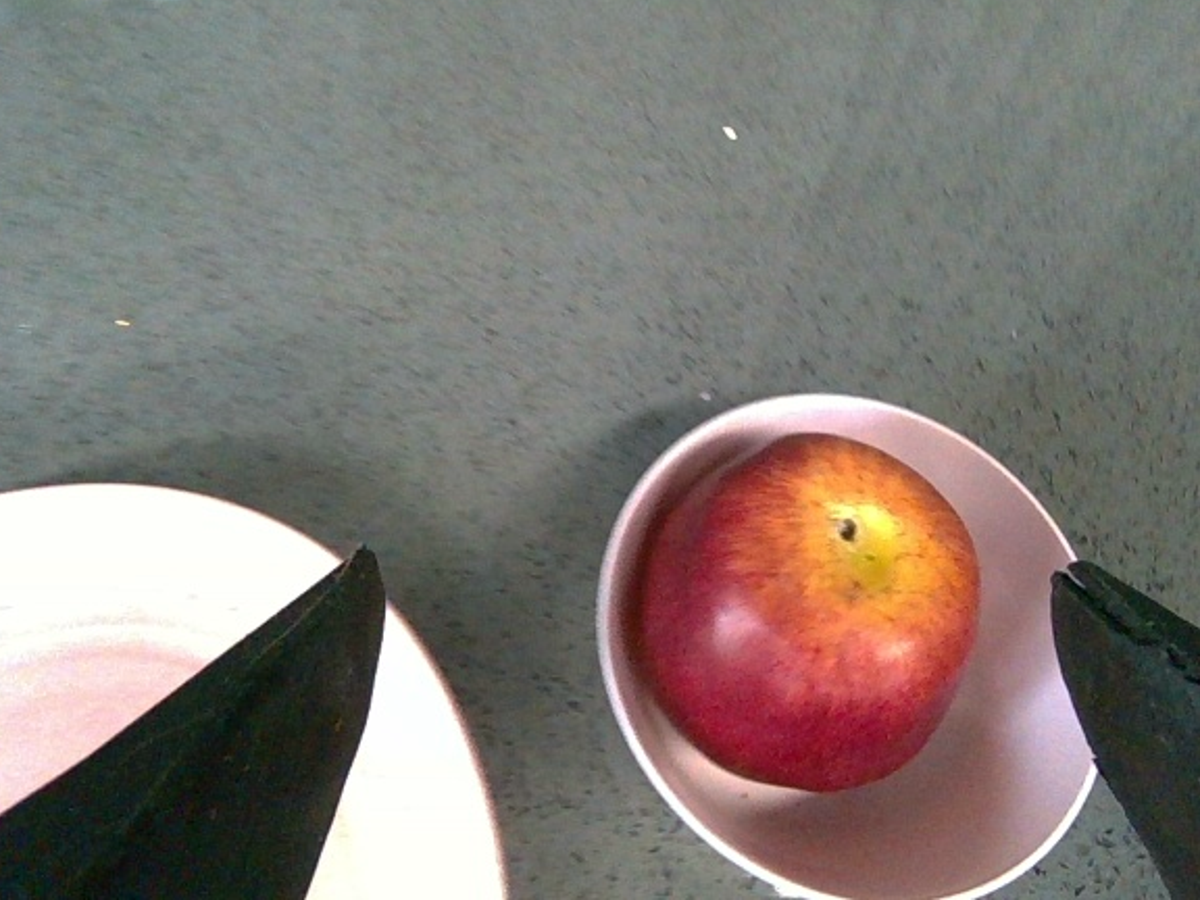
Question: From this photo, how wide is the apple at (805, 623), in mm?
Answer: 76mm

